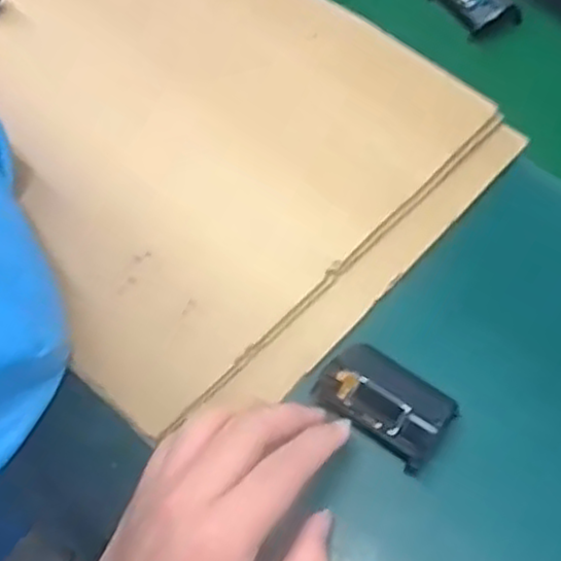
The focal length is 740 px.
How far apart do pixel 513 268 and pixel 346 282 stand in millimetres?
104

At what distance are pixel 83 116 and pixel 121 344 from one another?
0.18 meters

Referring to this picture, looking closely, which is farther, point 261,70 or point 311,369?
point 261,70

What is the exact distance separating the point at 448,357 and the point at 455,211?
94 mm

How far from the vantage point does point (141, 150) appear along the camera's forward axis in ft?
1.68

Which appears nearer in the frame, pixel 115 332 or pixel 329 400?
pixel 329 400

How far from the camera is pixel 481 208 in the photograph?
46.0 centimetres

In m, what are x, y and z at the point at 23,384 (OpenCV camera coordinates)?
(-0.133, 0.055, 0.393)

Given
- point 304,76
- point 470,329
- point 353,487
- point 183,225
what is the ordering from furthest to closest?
point 304,76 > point 183,225 > point 470,329 > point 353,487

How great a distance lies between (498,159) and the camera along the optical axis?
468 mm

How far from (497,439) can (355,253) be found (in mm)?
137

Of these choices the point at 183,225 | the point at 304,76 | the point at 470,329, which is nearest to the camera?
the point at 470,329

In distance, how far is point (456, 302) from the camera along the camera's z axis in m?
0.44

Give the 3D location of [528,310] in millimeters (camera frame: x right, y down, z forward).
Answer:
(149, 18, 433)

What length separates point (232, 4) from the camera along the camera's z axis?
57.0 cm

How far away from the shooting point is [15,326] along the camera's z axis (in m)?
0.38

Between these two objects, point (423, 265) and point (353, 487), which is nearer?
point (353, 487)

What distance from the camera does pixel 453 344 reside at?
1.402 feet

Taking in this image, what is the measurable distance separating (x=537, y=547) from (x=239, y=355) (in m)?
0.19

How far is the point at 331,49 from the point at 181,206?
0.16 metres

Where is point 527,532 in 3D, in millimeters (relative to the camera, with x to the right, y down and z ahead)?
(129, 132, 371)

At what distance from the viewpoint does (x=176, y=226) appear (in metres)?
0.47

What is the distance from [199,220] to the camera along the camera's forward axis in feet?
1.56
